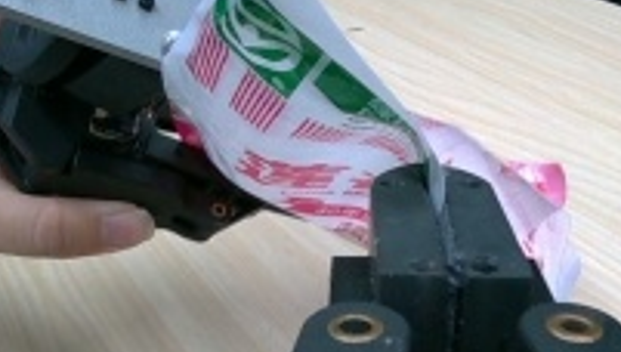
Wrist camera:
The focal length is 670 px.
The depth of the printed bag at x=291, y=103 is 12.8 centimetres.
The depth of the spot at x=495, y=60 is 51.8 centimetres.
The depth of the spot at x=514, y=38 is 54.6 centimetres.
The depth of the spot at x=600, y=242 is 34.3 centimetres.
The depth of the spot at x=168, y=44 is 17.3 centimetres.
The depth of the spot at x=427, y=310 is 8.1 centimetres.
